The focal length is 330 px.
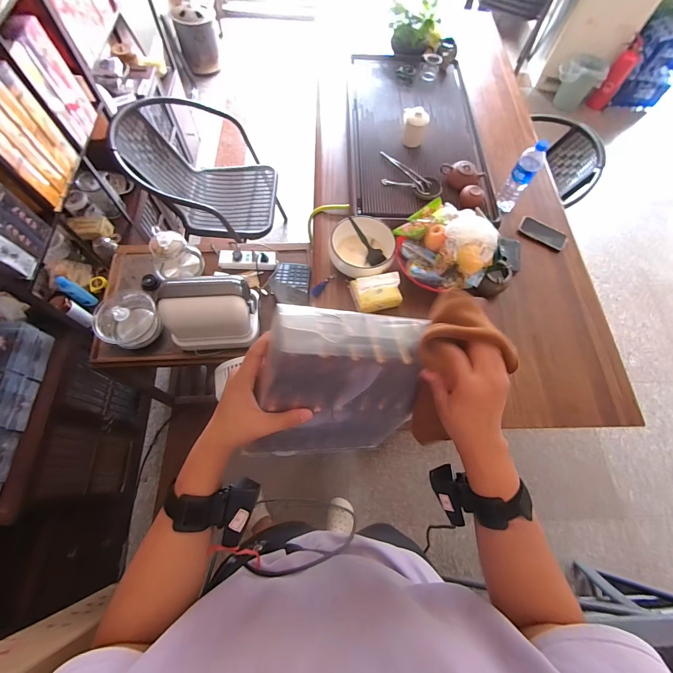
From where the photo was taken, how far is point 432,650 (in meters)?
0.26

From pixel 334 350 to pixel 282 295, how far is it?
26.33 inches

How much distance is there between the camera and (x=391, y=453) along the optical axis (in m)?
1.49

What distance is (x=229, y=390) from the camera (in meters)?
0.38

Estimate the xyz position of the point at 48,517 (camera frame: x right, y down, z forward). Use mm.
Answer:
(-886, 557, 1016)

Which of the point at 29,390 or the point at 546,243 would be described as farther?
the point at 546,243

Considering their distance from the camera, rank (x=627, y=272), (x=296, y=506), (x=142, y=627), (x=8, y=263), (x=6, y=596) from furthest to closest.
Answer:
(x=627, y=272) → (x=296, y=506) → (x=6, y=596) → (x=8, y=263) → (x=142, y=627)

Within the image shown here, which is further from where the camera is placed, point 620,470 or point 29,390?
point 620,470

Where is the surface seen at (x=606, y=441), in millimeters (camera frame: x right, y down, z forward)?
(1262, 490, 1546)

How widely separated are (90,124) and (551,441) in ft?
7.28

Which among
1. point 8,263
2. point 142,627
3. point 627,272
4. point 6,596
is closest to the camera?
point 142,627

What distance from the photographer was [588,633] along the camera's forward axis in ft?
0.98

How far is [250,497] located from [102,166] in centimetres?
151.0

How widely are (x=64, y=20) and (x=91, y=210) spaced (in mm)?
570

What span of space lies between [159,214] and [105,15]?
696mm

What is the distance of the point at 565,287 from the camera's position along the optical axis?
3.371 feet

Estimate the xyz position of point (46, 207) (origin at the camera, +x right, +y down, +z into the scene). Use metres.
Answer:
(-0.813, -0.362, 0.925)

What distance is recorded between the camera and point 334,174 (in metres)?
1.14

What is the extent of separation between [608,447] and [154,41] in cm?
304.4

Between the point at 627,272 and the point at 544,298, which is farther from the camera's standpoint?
the point at 627,272

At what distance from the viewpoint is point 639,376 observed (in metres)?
1.70

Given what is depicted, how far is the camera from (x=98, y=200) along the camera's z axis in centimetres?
129.9

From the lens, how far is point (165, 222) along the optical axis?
165.0 cm
